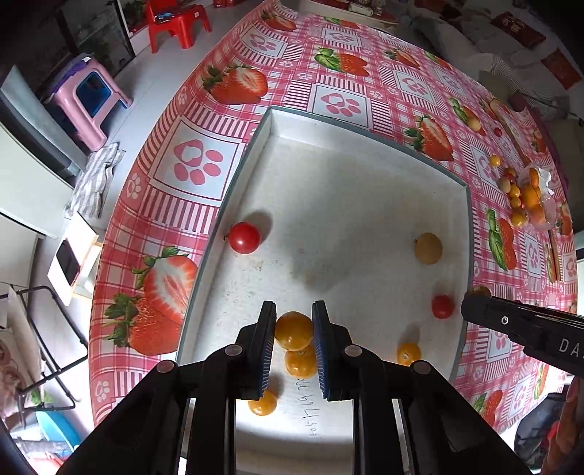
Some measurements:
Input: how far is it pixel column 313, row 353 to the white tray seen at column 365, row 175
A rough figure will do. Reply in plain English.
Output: Straight line: 16 cm.
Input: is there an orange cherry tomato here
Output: yes
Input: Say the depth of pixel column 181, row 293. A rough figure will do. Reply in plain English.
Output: I'd estimate 15 cm.
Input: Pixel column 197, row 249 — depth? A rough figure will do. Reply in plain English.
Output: Approximately 16 cm.
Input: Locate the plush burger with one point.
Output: I don't see a plush burger.
